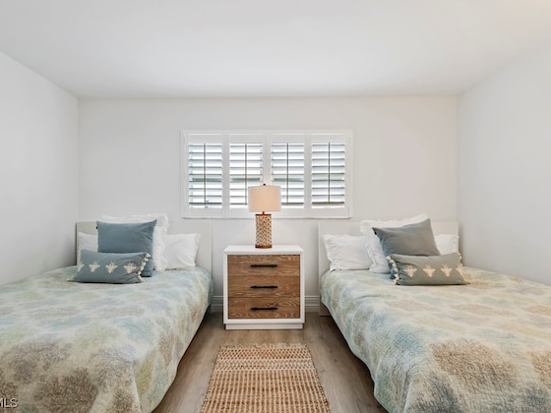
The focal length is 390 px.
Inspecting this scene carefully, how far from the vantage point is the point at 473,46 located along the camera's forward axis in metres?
2.91

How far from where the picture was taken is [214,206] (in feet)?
13.5

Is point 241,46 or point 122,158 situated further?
point 122,158

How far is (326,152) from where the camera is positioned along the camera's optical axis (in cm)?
413

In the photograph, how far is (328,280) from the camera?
355cm

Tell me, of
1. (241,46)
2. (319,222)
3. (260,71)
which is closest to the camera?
(241,46)

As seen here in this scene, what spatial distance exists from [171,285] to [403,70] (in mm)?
2612

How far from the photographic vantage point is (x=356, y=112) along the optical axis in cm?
417

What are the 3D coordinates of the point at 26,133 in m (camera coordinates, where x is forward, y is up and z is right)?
(3.25, 0.62, -2.11)

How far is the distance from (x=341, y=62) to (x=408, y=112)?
136cm

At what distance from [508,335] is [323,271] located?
231cm

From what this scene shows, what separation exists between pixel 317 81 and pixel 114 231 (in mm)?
2235

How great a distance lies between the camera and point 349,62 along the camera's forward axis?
3156 mm

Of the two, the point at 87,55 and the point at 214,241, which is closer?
the point at 87,55

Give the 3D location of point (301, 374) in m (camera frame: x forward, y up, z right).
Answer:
(2.64, -1.13, 0.17)

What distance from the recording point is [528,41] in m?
2.86

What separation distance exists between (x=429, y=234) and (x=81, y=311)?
2.65m

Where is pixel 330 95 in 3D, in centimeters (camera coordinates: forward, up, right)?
(409, 115, 57)

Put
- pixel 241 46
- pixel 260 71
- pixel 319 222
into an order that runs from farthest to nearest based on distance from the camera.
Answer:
1. pixel 319 222
2. pixel 260 71
3. pixel 241 46

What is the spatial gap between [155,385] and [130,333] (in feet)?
0.94

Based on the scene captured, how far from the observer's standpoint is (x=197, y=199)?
4.12 metres

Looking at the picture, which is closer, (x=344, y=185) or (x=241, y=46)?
(x=241, y=46)

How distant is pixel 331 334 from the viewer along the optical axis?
346cm
